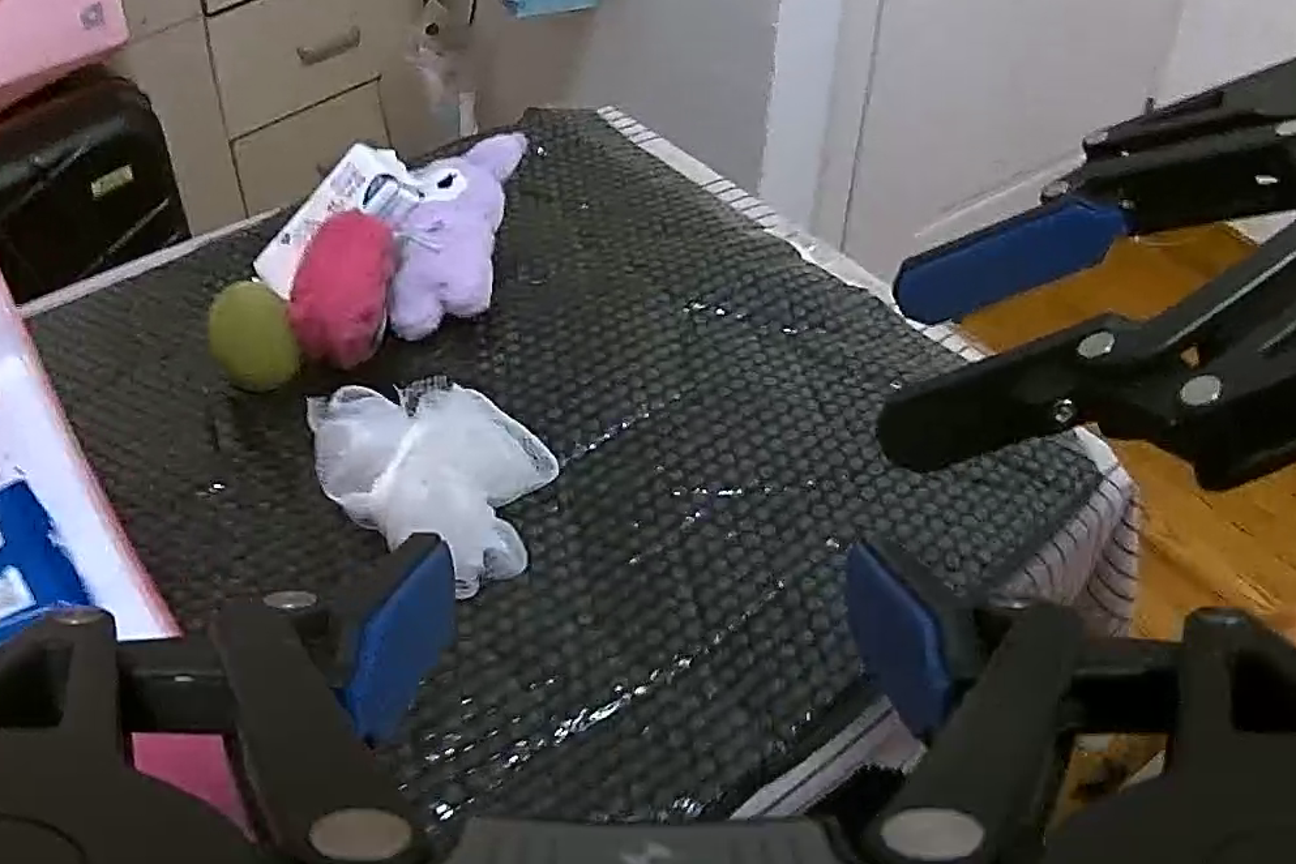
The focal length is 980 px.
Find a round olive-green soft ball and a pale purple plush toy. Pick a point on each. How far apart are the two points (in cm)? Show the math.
Round olive-green soft ball: pixel (253, 337), depth ≈ 37.8 cm
Pale purple plush toy: pixel (453, 252), depth ≈ 42.1 cm
Gap in the image plane ≈ 8.5 cm
Depth gap = 42.1 - 37.8 = 4.3 cm
Straight-line distance = √(gap in the image plane² + depth gap²) = √(8.5² + 4.3²) = 9.5 cm
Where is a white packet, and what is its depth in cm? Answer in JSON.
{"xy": [349, 187], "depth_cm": 43.1}
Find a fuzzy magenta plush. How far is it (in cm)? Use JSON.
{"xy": [345, 287], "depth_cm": 37.8}
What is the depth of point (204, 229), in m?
1.279
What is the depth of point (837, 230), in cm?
115.9
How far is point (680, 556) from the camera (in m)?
0.340
